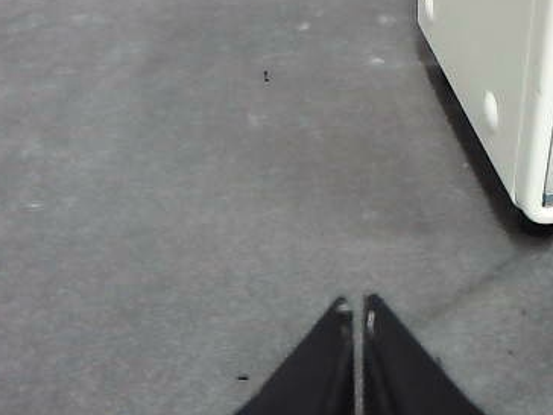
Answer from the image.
the surface at 330,245–the surface at 84,233 distance: 11.8 centimeters
the surface at 534,260 z-depth: 29.4 centimeters
camera-to-surface at 330,245 distance: 31.7 centimeters
lens-to-surface at 404,128 distance: 39.0 centimeters
camera depth of the surface at 176,119: 42.5 centimeters
the surface at 84,233 depth (from camera): 34.4 centimeters
the surface at 527,301 observed depth: 27.6 centimeters
